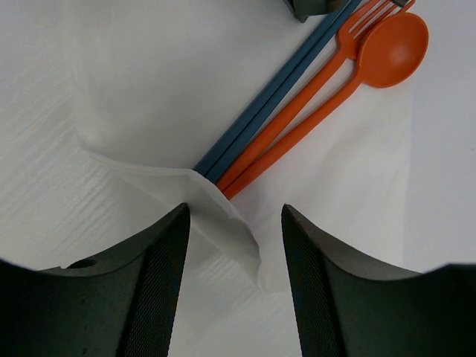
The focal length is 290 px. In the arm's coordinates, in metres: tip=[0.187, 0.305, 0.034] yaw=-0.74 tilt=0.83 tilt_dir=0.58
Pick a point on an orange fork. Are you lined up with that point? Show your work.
Orange fork: pixel (352, 31)
Going straight down, the gripper lands at: (229, 210)
Offset right in the image: about 0.077 m
Offset up in the image: about 0.104 m
Image right, in the arm's axes = (cos(yaw), sin(yaw)) = (cos(-0.74), sin(-0.74)) = (0.738, -0.674)
Image up, in the arm's axes = (-sin(yaw), cos(yaw)) = (0.674, 0.738)
Move = offset right * image right + offset up * image up = 0.077 * (0.738, -0.674) + 0.104 * (0.674, 0.738) = (0.127, 0.025) m
Goal = tip + move = (0.187, 0.305) + (0.127, 0.025) = (0.314, 0.330) m
Distance to move = sqrt(0.127^2 + 0.025^2) = 0.129 m
Lined up (within 0.02 m)? 0.129 >= 0.02, so no
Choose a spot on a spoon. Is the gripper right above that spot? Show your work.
Spoon: pixel (392, 51)
Going straight down, the gripper lands at: (229, 210)
Offset right in the image: about 0.100 m
Offset up in the image: about 0.093 m
Image right, in the arm's axes = (cos(yaw), sin(yaw)) = (cos(-0.74), sin(-0.74)) = (0.738, -0.674)
Image up, in the arm's axes = (-sin(yaw), cos(yaw)) = (0.674, 0.738)
Move = offset right * image right + offset up * image up = 0.100 * (0.738, -0.674) + 0.093 * (0.674, 0.738) = (0.136, 0.001) m
Goal = tip + move = (0.187, 0.305) + (0.136, 0.001) = (0.323, 0.306) m
Distance to move = sqrt(0.136^2 + 0.001^2) = 0.136 m
Lined up (within 0.02 m)? 0.136 >= 0.02, so no
